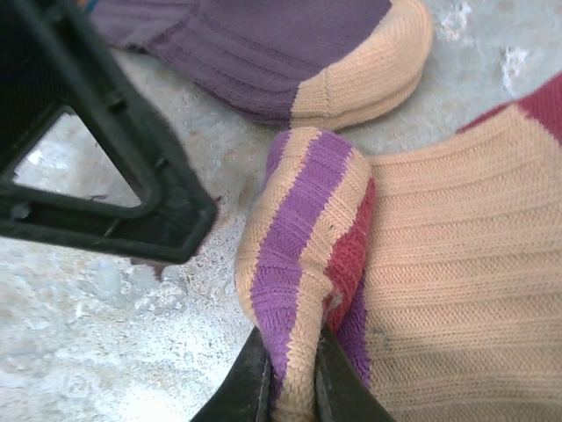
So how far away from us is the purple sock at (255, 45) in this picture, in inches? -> 6.8
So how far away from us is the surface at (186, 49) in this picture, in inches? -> 7.3
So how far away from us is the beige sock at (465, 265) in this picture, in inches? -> 3.8
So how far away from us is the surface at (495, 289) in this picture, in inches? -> 3.6
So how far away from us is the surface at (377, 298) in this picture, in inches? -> 4.0
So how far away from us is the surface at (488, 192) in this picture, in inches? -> 4.0
